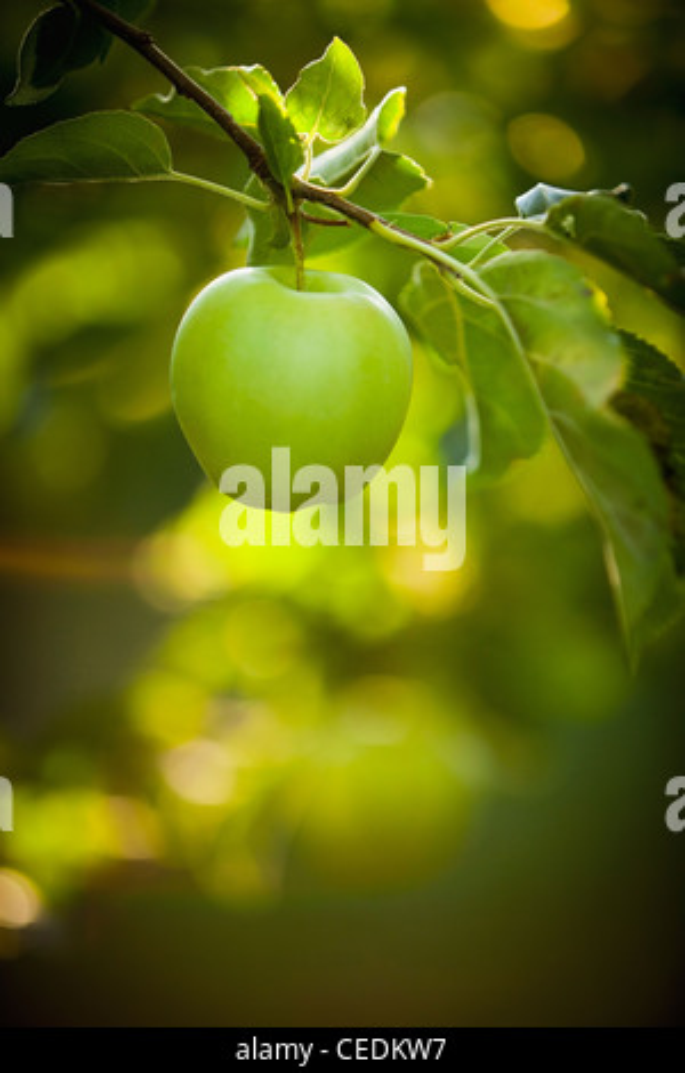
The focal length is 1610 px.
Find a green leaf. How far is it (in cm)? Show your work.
Pixel: (480, 368)
Endpoints: (421, 263), (526, 457)
Size in pixels = sqrt((526 - 421)^2 + (457 - 263)^2) = 221 px
Physical size ≈ 7.0 cm
Depth = focal length * physical size / size in pixels = 1610 * 7.0 / 221 = 51.0 cm
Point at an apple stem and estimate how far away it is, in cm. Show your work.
Pixel: (297, 247)
Endpoints: (295, 206), (300, 288)
Size in pixels = sqrt((300 - 295)^2 + (288 - 206)^2) = 82 px
Physical size ≈ 2.5 cm
Depth = focal length * physical size / size in pixels = 1610 * 2.5 / 82 = 49.1 cm
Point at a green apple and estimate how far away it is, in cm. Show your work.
Pixel: (291, 373)
Endpoints: (172, 373), (409, 373)
Size in pixels = 409 - 172 = 237 px
Physical size ≈ 7.0 cm
Depth = focal length * physical size / size in pixels = 1610 * 7.0 / 237 = 47.6 cm
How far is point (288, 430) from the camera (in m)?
0.477
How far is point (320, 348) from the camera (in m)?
0.472
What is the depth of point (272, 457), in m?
0.486
